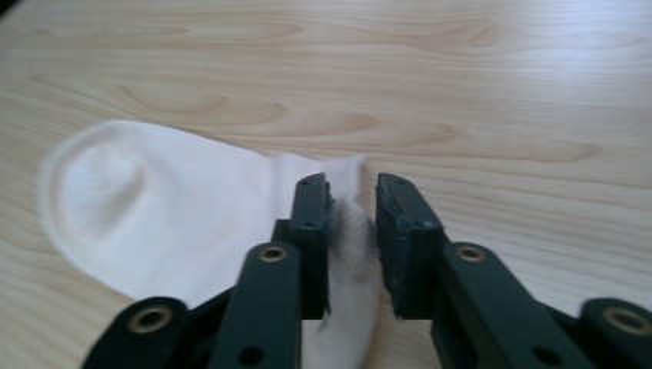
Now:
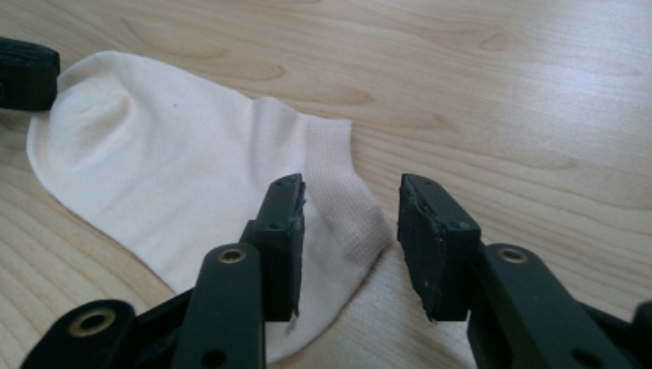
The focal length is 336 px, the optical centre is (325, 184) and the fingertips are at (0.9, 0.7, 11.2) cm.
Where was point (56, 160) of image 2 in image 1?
[84, 238]
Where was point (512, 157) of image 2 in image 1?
[529, 155]
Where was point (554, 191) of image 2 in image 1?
[579, 183]
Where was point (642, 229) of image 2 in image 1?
out of view
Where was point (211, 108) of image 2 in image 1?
[229, 170]
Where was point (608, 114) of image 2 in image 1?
[619, 90]
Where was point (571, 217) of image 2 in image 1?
[603, 208]
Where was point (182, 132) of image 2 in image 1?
[204, 196]
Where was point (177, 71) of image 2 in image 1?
[187, 136]
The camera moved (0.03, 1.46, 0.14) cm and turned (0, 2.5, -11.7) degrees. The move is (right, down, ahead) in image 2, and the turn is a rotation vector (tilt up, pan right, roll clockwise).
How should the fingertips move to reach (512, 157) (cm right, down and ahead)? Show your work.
In image 1: (529, 155)
Lens distortion: small
With the camera's turn undone = (529, 155) rotated by (0, -2.5, 11.7) degrees = (511, 195)
Disparity in y = 195 − 157 = 38 px
Pixels from centre = 195 − 184 = 11 px
Depth = (focal length × move down − pixels from centre × move ahead) ÷ disparity = (336 × 1.46 − 11 × 0.14) ÷ 38 = (490.56 − 1.54) ÷ 38 = 489.02 ÷ 38 = 12.9 cm
Right of the camera = (x − centre x) × depth ÷ focal length = (512 − 325) × 12.9 ÷ 336 = 7.2 cm
Down from the camera = (y − centre y) × depth ÷ focal length = (157 − 184) × 12.9 ÷ 336 = -1.0 cm
From the fingertips = (right, down, depth) − fingertips = (7.2, -1.0, 12.9) − (0.9, 0.7, 11.2) = (6.3, -1.7, 1.7) cm
Between the fingers? no
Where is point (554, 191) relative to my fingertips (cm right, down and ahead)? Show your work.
In image 1: (579, 183)
Lens distortion: small
With the camera's turn undone = (579, 183) rotated by (0, -2.5, 11.7) degrees = (552, 232)
Disparity in y = 232 − 191 = 41 px
Pixels from centre = 232 − 184 = 48 px
Depth = (focal length × move down − pixels from centre × move ahead) ÷ disparity = (336 × 1.46 − 48 × 0.14) ÷ 41 = (490.56 − 6.72) ÷ 41 = 483.84 ÷ 41 = 11.8 cm
Right of the camera = (x − centre x) × depth ÷ focal length = (554 − 325) × 11.8 ÷ 336 = 8.0 cm
Down from the camera = (y − centre y) × depth ÷ focal length = (191 − 184) × 11.8 ÷ 336 = 0.2 cm
From the fingertips = (right, down, depth) − fingertips = (8.0, 0.2, 11.8) − (0.9, 0.7, 11.2) = (7.1, -0.5, 0.6) cm
Between the fingers? no
